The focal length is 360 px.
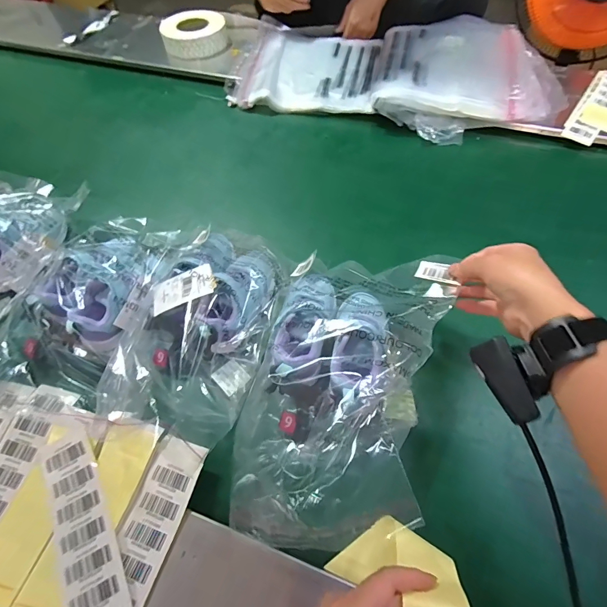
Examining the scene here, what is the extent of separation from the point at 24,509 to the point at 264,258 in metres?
0.373

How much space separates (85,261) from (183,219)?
0.682ft

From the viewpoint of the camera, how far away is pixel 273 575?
54.3 centimetres

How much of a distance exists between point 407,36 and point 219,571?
1.058 meters

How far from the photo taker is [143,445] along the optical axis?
368mm

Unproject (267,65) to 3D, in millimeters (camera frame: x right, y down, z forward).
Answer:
(-77, -516, 785)

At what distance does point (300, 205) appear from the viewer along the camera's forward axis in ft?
2.099

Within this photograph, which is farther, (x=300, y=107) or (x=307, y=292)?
(x=300, y=107)

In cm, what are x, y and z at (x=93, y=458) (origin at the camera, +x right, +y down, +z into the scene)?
(-21.3, 15.8, 36.9)

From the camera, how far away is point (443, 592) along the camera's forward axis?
29.0cm

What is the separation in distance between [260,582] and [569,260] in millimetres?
648

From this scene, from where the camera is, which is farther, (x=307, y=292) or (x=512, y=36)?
(x=512, y=36)

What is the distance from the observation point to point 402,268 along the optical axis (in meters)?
0.461

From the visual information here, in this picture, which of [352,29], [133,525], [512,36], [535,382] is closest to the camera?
[535,382]

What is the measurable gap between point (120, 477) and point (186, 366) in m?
0.123

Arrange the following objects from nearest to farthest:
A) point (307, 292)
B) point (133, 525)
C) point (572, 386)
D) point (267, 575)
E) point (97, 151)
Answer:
point (572, 386) → point (133, 525) → point (307, 292) → point (267, 575) → point (97, 151)

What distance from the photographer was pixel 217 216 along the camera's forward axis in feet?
2.124

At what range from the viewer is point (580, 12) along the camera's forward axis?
2.530 feet

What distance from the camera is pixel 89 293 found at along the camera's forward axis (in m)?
0.465

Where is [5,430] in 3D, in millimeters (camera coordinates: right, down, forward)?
(-317, 135, 386)

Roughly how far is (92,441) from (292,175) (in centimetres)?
52.0

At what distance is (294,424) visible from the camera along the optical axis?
40.2 cm

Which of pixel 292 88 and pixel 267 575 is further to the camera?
pixel 292 88
